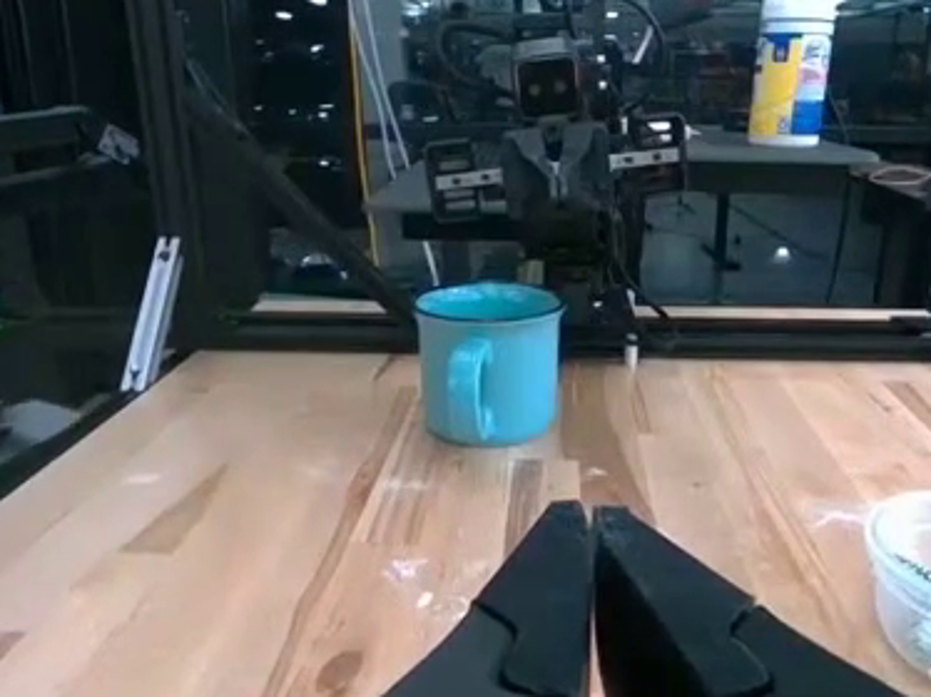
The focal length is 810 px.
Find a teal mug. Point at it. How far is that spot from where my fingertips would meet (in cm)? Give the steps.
Where the fingertips would meet: pixel (600, 533), depth: about 10.9 cm
Teal mug: pixel (489, 322), depth: about 52.7 cm
Forward = object depth - fingertip depth = 52.7 - 10.9 = 41.8 cm
Right of the fingertips: about -3.2 cm
Down from the fingertips: about -6.7 cm
Straight-line distance = sqrt(forward^2 + right^2 + down^2) = sqrt(41.8^2 + (-3.2)^2 + (-6.7)^2) = 42.5 cm
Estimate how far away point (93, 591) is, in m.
0.408
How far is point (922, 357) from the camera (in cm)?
75.5
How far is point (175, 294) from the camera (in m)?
0.741
